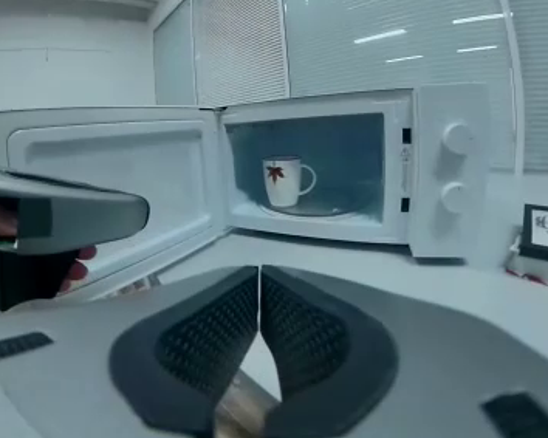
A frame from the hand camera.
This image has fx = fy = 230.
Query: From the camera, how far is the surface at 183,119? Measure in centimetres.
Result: Looks like 33.0 centimetres.
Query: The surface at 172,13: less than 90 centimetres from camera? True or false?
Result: False
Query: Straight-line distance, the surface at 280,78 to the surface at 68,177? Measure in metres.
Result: They're about 1.287 metres apart.
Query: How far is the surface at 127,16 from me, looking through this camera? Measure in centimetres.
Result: Estimated at 196.3 centimetres.
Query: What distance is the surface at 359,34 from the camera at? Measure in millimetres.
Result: 813 millimetres.
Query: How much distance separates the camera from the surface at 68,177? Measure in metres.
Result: Depth: 0.216 metres.
